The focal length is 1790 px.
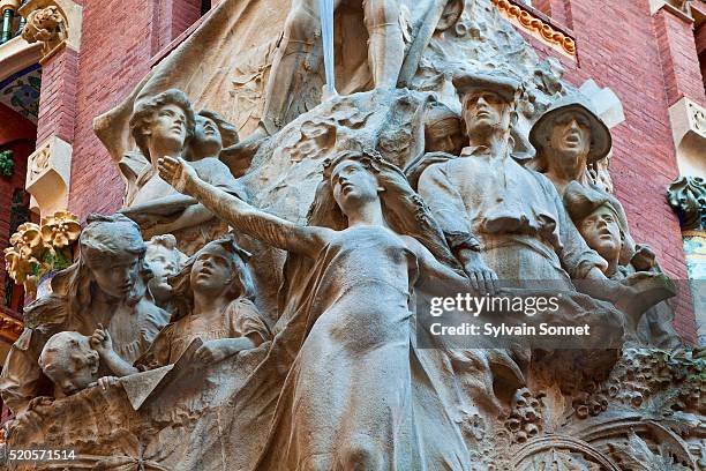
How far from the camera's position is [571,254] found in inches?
408

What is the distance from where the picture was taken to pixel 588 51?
634 inches

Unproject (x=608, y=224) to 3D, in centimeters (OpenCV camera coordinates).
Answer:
(154, -7, 1077)

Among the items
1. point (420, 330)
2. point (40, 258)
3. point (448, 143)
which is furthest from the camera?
point (40, 258)

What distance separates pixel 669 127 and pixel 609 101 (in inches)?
111

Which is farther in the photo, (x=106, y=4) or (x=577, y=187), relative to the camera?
(x=106, y=4)

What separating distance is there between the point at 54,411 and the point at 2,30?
12375mm

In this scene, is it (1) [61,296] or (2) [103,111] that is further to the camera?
(2) [103,111]

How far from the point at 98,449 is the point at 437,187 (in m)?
2.44

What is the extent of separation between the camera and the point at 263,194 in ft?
35.7

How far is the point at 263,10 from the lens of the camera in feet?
44.1

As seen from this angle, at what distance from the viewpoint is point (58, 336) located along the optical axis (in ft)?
32.0

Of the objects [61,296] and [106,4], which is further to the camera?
[106,4]

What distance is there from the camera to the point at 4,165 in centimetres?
2108

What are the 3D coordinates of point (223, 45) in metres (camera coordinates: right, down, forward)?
(-0.98, -1.43, 13.55)

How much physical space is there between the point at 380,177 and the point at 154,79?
13.1 ft

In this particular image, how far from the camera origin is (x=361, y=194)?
31.0ft

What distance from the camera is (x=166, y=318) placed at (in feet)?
34.0

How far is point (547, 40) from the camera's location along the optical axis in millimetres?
15711

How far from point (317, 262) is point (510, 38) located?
170 inches

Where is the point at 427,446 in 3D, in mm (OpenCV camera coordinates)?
(361, 1020, 8688)

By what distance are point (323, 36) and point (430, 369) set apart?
370 cm

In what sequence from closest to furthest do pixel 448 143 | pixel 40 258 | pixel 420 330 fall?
pixel 420 330, pixel 448 143, pixel 40 258
